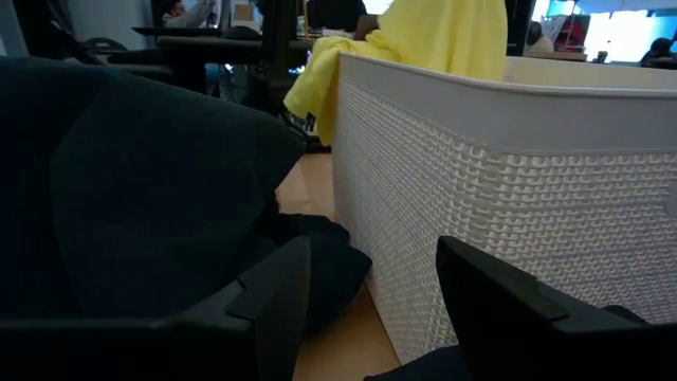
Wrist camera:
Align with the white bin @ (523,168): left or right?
right
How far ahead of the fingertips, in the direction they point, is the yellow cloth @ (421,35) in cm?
24.4 cm
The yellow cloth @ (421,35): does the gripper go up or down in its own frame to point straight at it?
up
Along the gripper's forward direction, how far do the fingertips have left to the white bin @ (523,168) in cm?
3.4 cm
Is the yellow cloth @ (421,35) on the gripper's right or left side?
right
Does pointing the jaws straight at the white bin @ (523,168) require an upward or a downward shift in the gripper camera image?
up
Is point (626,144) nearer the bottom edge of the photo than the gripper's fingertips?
no
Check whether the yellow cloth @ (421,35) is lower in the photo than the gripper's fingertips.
no
